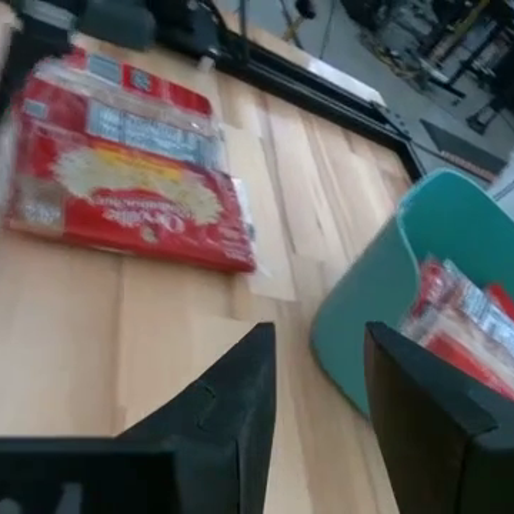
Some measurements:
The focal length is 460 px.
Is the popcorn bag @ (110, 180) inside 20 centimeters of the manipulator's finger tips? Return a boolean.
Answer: False
